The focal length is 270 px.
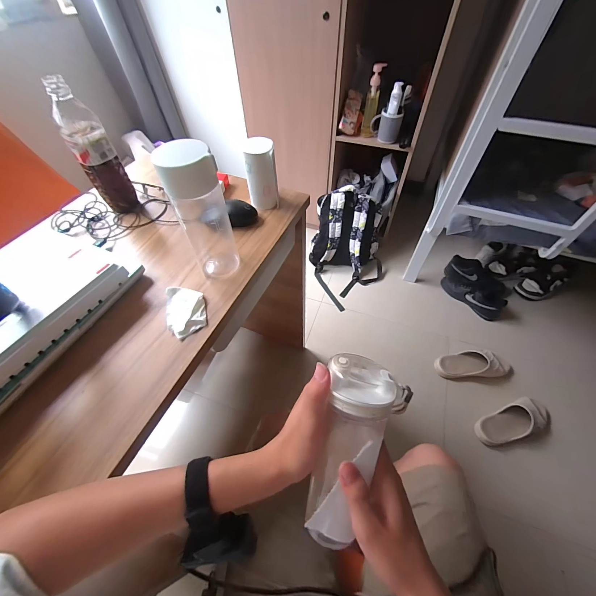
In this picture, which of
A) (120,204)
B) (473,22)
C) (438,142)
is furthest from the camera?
(438,142)

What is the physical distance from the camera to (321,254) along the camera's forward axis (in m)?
1.417

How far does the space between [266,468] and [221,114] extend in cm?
156.0

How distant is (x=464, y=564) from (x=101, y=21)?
1.946 metres

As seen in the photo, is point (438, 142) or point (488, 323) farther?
point (438, 142)

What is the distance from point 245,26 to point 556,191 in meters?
1.360

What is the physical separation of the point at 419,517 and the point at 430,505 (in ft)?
0.098

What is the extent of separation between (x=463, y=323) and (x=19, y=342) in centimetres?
160.9

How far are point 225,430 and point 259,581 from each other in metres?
0.881

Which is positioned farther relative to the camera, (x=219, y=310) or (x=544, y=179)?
(x=544, y=179)

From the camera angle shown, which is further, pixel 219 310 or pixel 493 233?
pixel 493 233

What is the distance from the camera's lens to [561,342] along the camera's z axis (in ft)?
4.051

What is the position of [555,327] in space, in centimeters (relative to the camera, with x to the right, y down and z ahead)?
(118.9, 13.4, 126.0)

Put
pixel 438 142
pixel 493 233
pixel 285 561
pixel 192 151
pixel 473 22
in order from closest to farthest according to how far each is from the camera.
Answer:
pixel 192 151, pixel 285 561, pixel 493 233, pixel 473 22, pixel 438 142

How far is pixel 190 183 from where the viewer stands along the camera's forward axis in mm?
339

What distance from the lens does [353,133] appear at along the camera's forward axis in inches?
47.12

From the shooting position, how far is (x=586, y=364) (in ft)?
3.855

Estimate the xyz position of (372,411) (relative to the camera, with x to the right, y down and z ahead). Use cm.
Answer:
(6.7, 10.2, 24.6)

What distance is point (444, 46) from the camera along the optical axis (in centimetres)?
89.0

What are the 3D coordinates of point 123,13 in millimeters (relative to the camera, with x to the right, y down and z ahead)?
(-694, -1134, 1087)

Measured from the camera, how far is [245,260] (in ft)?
1.643

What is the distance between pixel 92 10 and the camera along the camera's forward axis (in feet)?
3.508

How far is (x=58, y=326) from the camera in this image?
376mm
